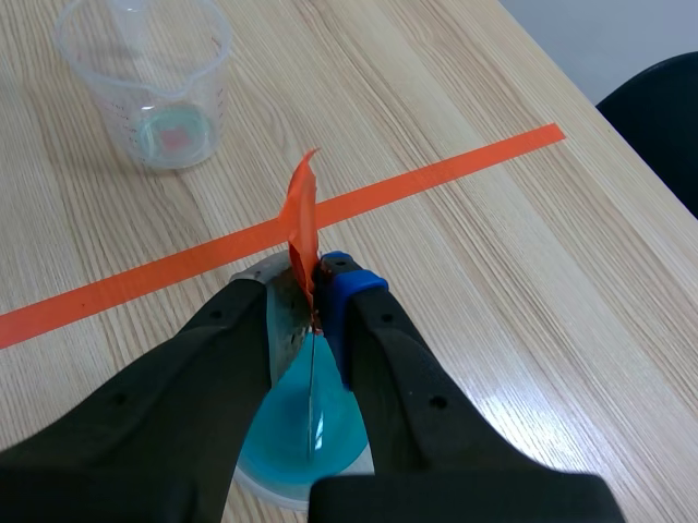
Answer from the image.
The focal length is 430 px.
From the lens, the surface at column 661, row 283 is about 0.35 m away.
From the surface at column 334, row 242 to the surface at column 372, row 95 it is 0.16 m.
The depth of the surface at column 650, row 96 is 0.43 m.
The surface at column 603, row 384 sits 0.30 m from the camera.
